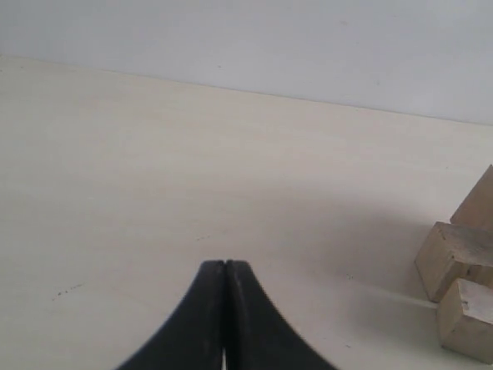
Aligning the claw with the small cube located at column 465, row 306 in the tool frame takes 17.3 centimetres to the right and 11.8 centimetres down.
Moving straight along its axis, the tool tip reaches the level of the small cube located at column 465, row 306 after 14.9 centimetres.
